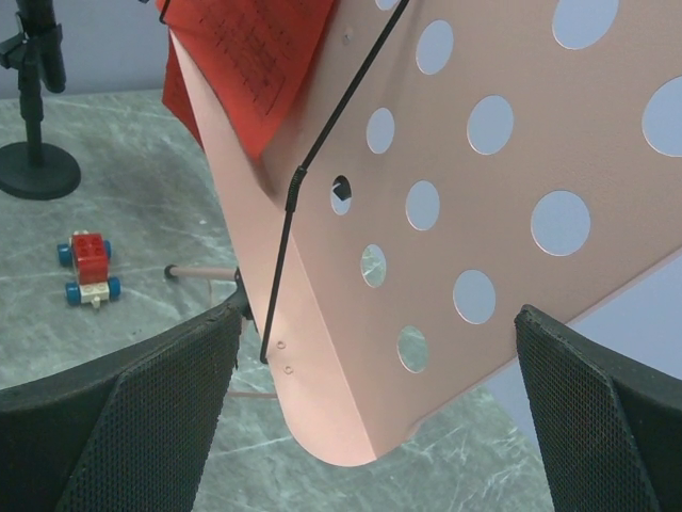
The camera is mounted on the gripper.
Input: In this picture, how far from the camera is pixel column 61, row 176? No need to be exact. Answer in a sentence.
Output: Measured from the camera, pixel column 61, row 176 is 744 millimeters away.
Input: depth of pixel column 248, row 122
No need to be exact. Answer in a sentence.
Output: Pixel column 248, row 122 is at a depth of 293 millimeters.
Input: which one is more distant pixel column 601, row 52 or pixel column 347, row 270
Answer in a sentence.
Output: For pixel column 601, row 52 versus pixel column 347, row 270, the deeper object is pixel column 347, row 270.
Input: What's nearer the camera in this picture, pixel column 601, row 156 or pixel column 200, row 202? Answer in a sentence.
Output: Of pixel column 200, row 202 and pixel column 601, row 156, the one nearer the lens is pixel column 601, row 156.
